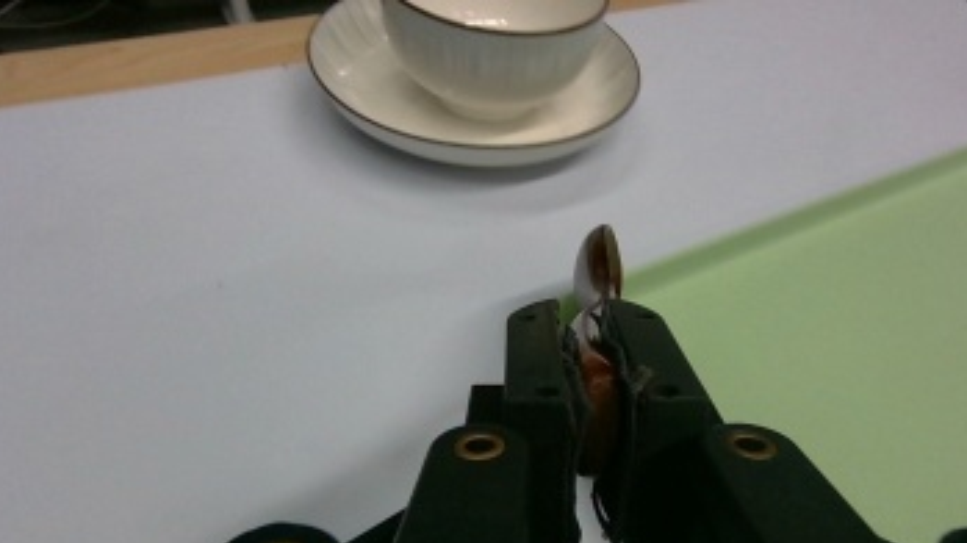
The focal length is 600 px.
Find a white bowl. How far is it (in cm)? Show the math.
Position in the image: (491, 51)
Endpoints: (403, 60), (586, 60)
Apparent size = 586 - 403 = 183 px
Actual size ≈ 8.9 cm
Distance from the camera = focal length * actual size / apparent size = 600 * 8.9 / 183 = 29.2 cm
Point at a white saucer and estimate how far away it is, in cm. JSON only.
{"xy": [602, 92], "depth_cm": 33.9}
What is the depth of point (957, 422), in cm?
25.0
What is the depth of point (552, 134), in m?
0.326
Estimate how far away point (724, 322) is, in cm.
26.5
